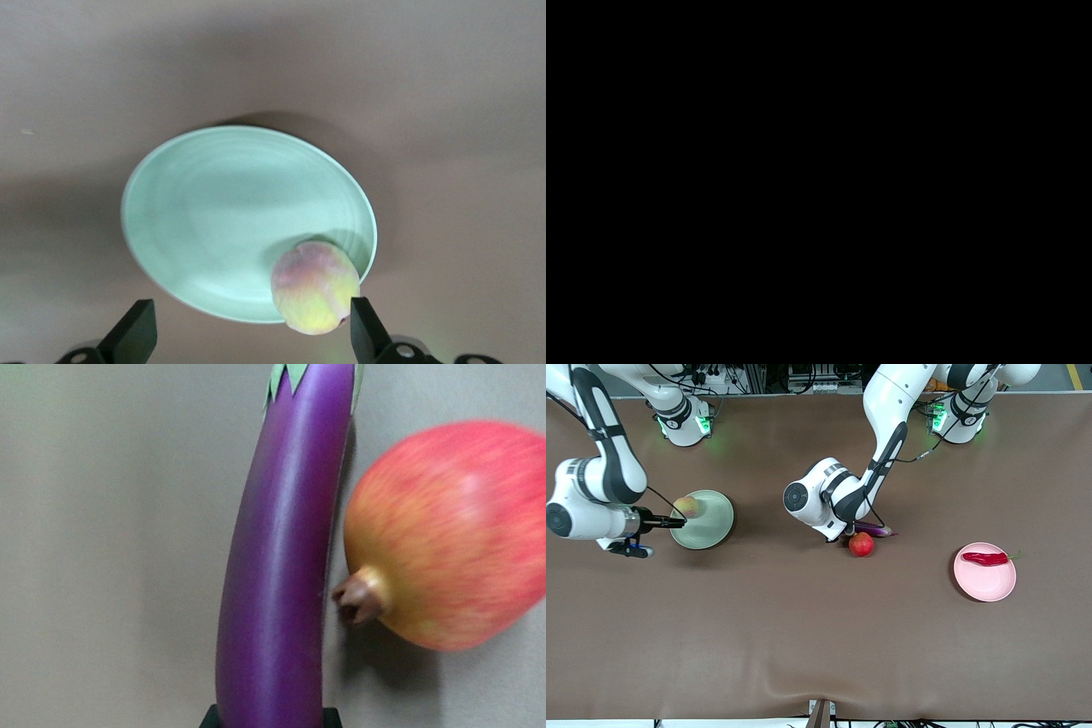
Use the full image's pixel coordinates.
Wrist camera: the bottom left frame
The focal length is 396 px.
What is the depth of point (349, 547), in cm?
13.2
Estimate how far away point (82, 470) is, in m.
0.228
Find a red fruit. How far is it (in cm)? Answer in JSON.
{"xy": [470, 535], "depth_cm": 10.4}
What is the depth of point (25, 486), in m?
0.234
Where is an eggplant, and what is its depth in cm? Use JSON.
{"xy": [276, 601], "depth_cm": 11.6}
